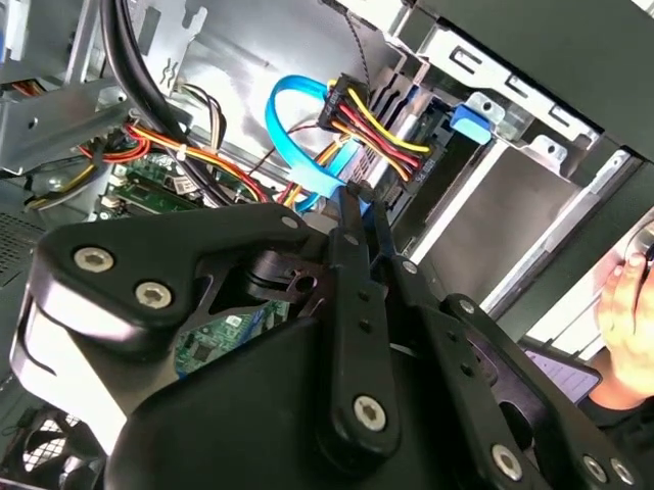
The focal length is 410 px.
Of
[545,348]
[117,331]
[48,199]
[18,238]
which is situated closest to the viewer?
[117,331]

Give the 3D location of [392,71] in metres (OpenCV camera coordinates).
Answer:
(0.044, -0.112, 0.263)

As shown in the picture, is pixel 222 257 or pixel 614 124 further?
pixel 614 124

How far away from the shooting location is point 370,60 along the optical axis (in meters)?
0.30

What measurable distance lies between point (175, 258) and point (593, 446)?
9.4 centimetres

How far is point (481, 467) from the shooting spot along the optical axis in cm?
6.2

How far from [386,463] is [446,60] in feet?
0.44

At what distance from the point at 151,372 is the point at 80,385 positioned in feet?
0.04

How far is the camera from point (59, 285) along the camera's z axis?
6.4 centimetres

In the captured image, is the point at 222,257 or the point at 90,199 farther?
the point at 90,199

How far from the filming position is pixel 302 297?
0.11 m

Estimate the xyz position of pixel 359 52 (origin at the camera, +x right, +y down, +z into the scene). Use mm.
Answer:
(24, -140, 295)

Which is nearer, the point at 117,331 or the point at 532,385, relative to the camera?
the point at 117,331

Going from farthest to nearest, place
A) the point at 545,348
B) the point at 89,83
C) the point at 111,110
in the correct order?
the point at 545,348 > the point at 111,110 > the point at 89,83

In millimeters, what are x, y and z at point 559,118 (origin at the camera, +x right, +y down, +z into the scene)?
(91, -48, 155)

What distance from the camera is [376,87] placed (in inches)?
11.12

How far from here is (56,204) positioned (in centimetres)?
33.3

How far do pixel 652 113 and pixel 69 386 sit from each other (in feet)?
0.66

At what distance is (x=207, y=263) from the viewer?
0.295 ft

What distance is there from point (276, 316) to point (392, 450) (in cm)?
30.2

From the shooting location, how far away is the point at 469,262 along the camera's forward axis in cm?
26.7

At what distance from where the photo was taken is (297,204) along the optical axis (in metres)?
0.28

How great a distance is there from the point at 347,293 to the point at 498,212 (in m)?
0.20
